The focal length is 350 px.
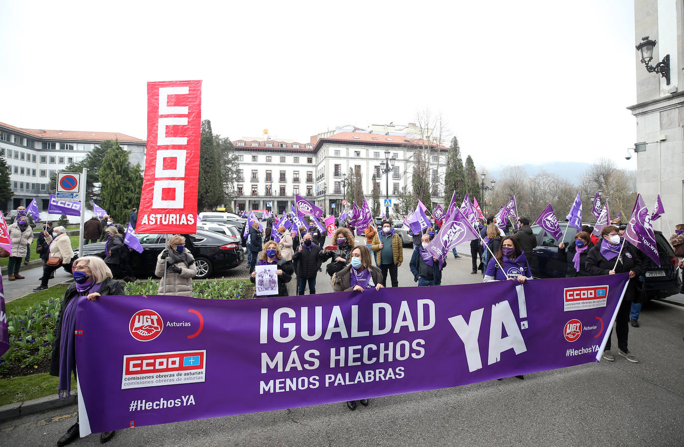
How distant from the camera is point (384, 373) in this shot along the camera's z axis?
3.55 meters

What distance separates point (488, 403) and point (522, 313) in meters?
1.06

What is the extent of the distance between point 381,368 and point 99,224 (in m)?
14.6

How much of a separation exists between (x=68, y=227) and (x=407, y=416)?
37.8 meters

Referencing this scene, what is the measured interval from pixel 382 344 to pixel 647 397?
306 cm

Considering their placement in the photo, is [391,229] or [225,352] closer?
[225,352]

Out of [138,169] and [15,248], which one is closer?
[15,248]

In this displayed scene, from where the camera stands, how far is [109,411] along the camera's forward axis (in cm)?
296

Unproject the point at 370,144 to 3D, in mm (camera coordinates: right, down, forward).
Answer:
(6388, -17977, 79500)

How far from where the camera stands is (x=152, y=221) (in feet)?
14.2

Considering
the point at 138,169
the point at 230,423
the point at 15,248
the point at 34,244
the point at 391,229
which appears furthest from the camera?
the point at 138,169

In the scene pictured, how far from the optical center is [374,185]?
66250 millimetres

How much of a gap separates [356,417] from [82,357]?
8.35 feet

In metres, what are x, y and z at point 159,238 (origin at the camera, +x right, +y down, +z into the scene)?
(-5.57, 0.47, 10.65)

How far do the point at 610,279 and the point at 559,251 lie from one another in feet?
15.4

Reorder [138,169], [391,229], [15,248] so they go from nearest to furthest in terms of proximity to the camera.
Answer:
[391,229]
[15,248]
[138,169]

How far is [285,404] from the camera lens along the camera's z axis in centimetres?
326

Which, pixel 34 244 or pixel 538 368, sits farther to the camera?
pixel 34 244

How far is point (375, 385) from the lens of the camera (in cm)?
353

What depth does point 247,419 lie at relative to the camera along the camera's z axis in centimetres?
354

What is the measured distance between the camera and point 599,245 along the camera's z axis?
5691 millimetres

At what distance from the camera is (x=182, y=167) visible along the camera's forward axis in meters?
4.38

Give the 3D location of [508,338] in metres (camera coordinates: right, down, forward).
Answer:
(1.85, 1.29, 3.90)
